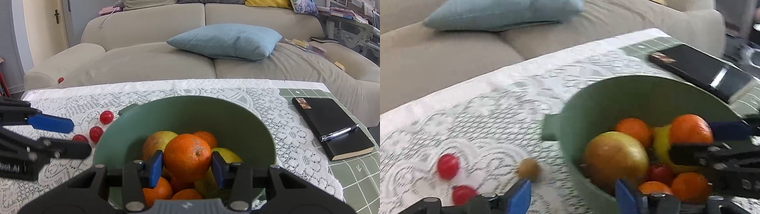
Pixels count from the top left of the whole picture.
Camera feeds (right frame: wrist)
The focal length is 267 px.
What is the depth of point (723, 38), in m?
1.13
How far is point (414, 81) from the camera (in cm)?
49.7
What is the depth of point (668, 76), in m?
0.49
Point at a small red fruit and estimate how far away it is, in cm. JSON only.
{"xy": [661, 173], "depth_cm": 25.6}
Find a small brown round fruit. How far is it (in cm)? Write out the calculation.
Pixel: (528, 168)
Opposite edges: (517, 167), (540, 172)
Apparent span = √((540 - 517)² + (172 - 167)²) = 24 px
Physical span ≈ 2.7 cm
Depth = focal length × physical span / apparent span = 267 × 2.7 / 24 = 30.0 cm
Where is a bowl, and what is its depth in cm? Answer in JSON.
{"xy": [625, 95], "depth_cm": 32.0}
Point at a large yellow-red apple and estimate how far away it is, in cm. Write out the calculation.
Pixel: (615, 158)
Opposite edges: (583, 168), (646, 153)
Apparent span = √((646 - 583)² + (168 - 153)²) = 65 px
Physical span ≈ 6.5 cm
Depth = focal length × physical span / apparent span = 267 × 6.5 / 65 = 26.7 cm
